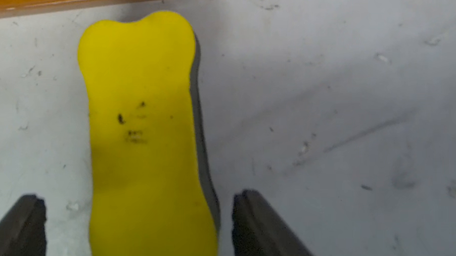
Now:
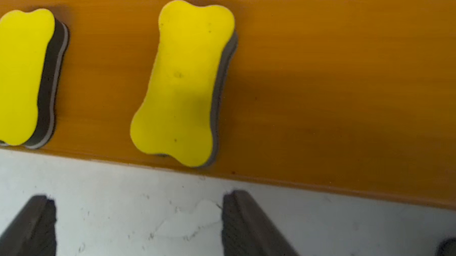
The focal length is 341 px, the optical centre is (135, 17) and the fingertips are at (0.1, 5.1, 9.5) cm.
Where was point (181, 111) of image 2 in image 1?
out of view
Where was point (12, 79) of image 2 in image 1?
out of view
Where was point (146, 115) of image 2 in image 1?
out of view
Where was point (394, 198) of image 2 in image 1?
[58, 4]
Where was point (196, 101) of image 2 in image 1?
out of view
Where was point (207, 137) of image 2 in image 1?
out of view
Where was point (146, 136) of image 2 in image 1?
out of view
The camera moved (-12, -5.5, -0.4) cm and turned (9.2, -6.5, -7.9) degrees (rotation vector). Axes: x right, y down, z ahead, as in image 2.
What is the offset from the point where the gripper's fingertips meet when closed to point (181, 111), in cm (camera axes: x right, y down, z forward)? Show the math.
Match in image 1: out of view, so can't triangulate
Estimated depth ≈ 15.4 cm
Right of the camera ≈ 2.1 cm
Down from the camera ≈ 4.0 cm
From the fingertips = (right, down, depth) − fingertips = (2.1, 4.0, 15.4) − (0.1, 5.1, 9.5) = (2.0, -1.1, 5.9) cm
Between the fingers? no
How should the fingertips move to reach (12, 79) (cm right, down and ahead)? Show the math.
Match in image 1: out of view, so can't triangulate
Estimated depth ≈ 18.9 cm
Right of the camera ≈ -6.9 cm
Down from the camera ≈ 3.2 cm
From the fingertips = (right, down, depth) − fingertips = (-6.9, 3.2, 18.9) − (0.1, 5.1, 9.5) = (-7.0, -1.9, 9.4) cm
Between the fingers? no
